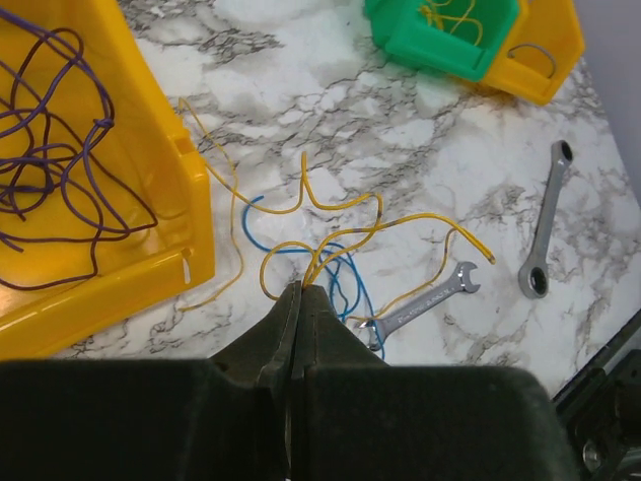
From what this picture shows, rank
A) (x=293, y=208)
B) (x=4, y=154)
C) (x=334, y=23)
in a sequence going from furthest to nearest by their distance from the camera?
(x=334, y=23) > (x=293, y=208) > (x=4, y=154)

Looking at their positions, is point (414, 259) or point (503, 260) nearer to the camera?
point (414, 259)

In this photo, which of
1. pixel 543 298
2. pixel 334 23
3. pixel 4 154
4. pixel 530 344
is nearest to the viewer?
pixel 4 154

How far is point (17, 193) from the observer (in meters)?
0.197

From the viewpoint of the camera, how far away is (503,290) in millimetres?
386

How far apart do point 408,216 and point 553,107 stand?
338mm

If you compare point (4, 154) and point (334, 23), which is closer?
point (4, 154)

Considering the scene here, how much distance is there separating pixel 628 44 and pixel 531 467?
2.547 ft

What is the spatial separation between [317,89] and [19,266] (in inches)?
9.16

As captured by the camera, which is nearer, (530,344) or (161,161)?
(161,161)

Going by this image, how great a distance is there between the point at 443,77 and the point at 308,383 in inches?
17.18

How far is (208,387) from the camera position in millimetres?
39

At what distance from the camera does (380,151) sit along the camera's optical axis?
33.9cm

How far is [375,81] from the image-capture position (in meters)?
0.354

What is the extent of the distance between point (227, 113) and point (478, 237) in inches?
10.11

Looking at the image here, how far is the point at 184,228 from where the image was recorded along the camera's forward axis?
193 millimetres

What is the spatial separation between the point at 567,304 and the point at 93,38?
48.9cm

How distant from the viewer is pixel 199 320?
0.232m

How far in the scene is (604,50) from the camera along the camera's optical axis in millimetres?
606

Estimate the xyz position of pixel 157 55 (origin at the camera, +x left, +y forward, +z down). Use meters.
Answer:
(0.104, 0.254, -0.118)

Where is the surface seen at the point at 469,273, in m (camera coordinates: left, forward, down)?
(-0.135, 0.359, 0.030)

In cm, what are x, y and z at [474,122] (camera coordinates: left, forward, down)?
(-16.3, 42.0, -12.5)

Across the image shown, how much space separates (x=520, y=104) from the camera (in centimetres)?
48.0
